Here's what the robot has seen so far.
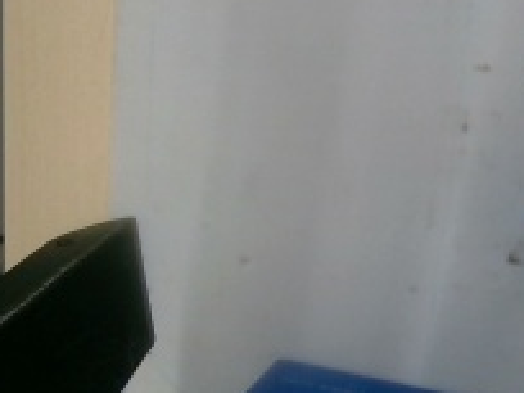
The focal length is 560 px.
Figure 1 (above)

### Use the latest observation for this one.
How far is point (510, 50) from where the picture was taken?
272 mm

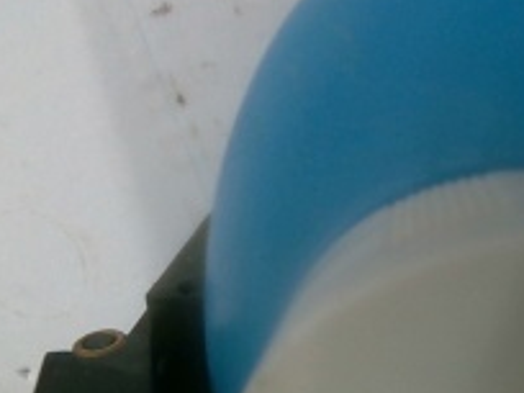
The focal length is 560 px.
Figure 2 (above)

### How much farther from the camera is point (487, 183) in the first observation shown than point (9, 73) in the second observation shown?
49 mm

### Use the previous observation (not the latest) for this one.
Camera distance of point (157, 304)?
367 mm

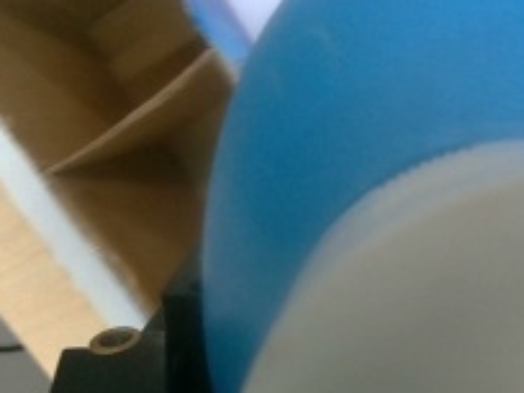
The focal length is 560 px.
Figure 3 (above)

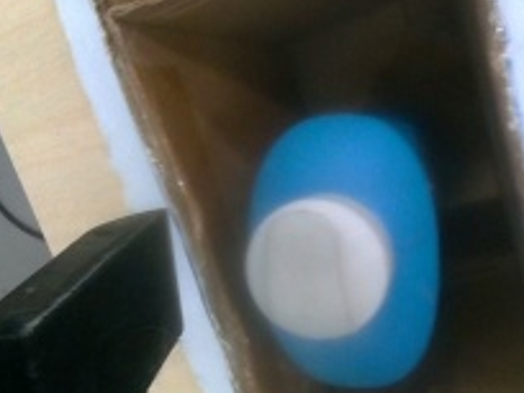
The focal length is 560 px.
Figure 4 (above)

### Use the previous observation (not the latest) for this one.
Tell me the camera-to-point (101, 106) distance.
372 mm

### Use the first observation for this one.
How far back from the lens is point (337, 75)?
307 mm

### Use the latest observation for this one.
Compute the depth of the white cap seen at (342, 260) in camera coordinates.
119 mm

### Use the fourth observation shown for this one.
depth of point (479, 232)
290 mm

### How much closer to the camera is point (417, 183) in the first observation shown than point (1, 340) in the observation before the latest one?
992 mm

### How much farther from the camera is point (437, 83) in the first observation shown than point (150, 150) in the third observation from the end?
59 mm

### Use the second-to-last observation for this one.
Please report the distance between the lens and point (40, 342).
506 mm

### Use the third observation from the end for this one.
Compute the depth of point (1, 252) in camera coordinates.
258 mm

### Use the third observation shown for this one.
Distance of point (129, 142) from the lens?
318 mm

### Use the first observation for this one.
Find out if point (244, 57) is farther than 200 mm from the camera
yes

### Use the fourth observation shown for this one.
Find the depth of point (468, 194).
289 mm

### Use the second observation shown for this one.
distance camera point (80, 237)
246 mm

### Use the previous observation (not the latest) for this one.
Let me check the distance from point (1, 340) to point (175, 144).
1049 mm

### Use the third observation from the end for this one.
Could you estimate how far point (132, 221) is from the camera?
238 mm

